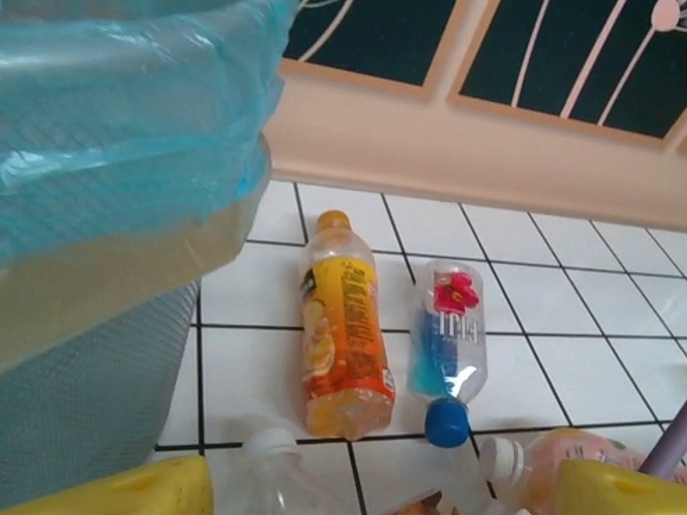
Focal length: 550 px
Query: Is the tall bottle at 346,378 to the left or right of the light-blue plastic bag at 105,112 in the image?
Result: right
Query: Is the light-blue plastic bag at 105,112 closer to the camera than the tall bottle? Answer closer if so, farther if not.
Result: closer
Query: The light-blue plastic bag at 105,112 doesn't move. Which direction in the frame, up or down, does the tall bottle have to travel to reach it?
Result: up
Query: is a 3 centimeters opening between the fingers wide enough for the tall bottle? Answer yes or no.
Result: no
